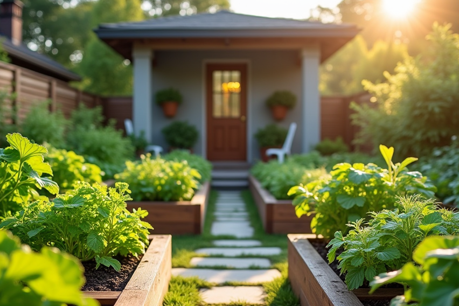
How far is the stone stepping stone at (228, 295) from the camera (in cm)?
272.1
